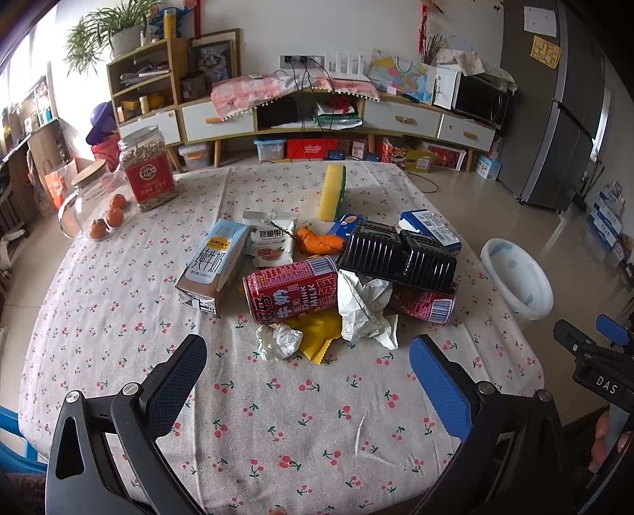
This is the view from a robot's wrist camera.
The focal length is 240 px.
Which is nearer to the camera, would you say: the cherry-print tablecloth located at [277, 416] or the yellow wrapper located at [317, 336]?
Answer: the cherry-print tablecloth
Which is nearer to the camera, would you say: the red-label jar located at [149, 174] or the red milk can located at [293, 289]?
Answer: the red milk can
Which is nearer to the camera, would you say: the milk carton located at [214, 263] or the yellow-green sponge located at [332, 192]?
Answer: the milk carton
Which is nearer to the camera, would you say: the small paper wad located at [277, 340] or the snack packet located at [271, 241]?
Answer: the small paper wad
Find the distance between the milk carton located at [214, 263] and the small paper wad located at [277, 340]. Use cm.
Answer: 10.5 centimetres
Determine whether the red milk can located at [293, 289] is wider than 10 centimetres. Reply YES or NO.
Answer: NO
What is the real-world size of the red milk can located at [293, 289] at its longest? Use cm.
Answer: 8.0 centimetres
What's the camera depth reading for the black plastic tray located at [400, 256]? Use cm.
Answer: 19.3 centimetres
